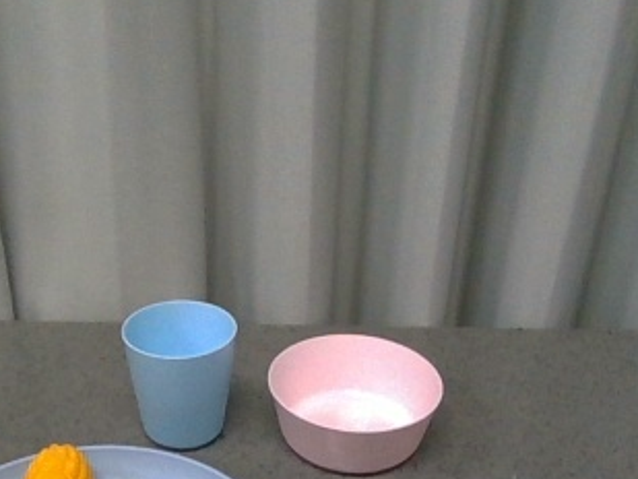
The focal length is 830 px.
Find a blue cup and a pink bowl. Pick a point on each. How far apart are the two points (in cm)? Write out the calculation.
Blue cup: pixel (182, 368), depth ≈ 52.8 cm
Pink bowl: pixel (354, 401), depth ≈ 61.1 cm
Difference in the image plane ≈ 12.5 cm
Depth difference = 61.1 - 52.8 = 8.3 cm
Total distance = √(difference in the image plane² + depth difference²) = √(12.5² + 8.3²) = 15.0 cm
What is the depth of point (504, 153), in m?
0.680
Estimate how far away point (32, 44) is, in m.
0.618
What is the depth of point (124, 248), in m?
0.691
